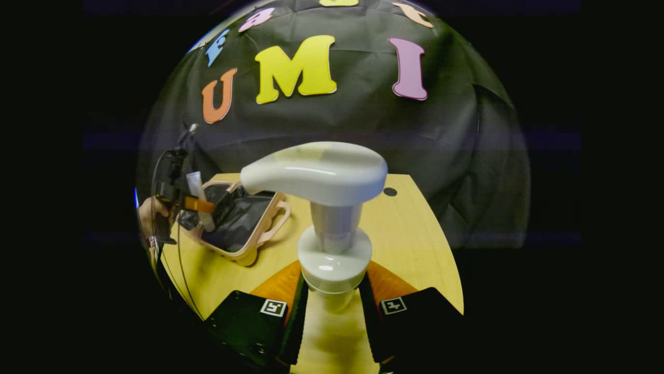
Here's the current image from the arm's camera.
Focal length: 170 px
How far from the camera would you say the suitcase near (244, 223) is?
49.0 centimetres or so.
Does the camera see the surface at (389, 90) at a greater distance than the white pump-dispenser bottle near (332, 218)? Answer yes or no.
Yes.
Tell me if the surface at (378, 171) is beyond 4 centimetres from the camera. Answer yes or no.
Yes.
